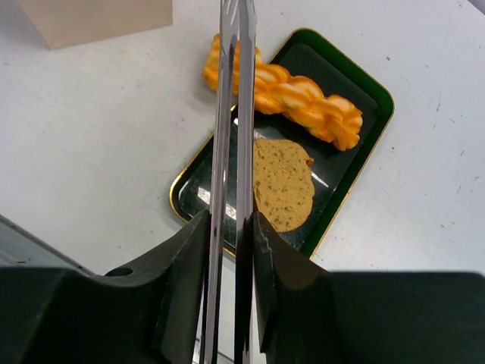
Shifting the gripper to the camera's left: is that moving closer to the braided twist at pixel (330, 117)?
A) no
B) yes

A) no

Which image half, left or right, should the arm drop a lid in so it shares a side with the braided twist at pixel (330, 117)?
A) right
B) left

A) right

